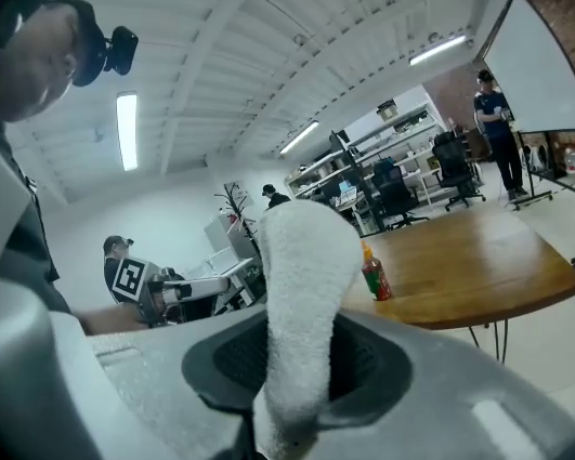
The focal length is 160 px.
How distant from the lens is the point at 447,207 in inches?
72.82

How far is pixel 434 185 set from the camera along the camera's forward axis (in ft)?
9.76

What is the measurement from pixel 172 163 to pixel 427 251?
11.903 feet

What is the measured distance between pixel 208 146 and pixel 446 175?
4192mm

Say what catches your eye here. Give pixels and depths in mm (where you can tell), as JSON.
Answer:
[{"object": "bottle", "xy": [377, 275], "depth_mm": 367}, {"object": "folded white cloth", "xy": [301, 303]}]

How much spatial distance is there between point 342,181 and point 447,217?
9.688ft

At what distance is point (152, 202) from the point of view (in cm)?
224.0

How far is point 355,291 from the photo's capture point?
482 mm

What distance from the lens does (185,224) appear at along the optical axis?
2.53m

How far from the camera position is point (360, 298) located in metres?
0.44

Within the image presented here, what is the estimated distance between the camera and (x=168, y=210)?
7.851 feet

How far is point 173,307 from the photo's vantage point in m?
0.22

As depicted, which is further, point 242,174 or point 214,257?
point 242,174

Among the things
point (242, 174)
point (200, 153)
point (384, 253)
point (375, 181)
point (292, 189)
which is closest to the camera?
point (384, 253)

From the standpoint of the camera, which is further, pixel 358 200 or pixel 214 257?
pixel 358 200

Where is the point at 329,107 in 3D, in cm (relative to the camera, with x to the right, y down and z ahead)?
(89.8, -271.1, 300.8)

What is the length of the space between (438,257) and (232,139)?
3537 mm

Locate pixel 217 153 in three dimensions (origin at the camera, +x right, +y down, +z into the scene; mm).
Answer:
(-1508, -1607, 3139)
